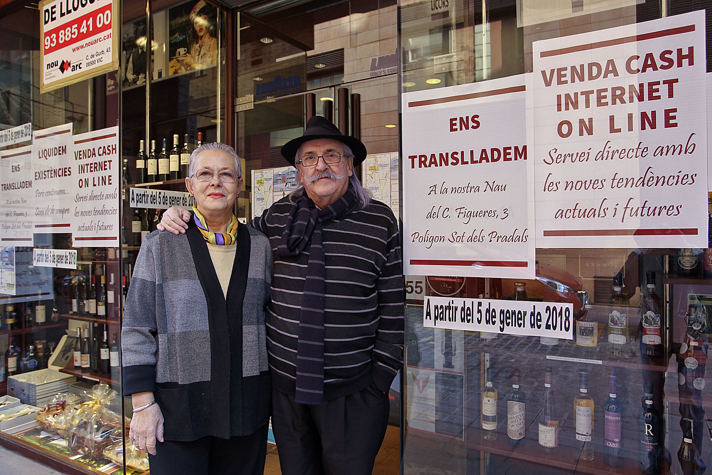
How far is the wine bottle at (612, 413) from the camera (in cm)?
144.8
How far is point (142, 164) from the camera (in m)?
3.527
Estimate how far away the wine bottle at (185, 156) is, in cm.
356.8
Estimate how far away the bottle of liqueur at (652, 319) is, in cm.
137.2
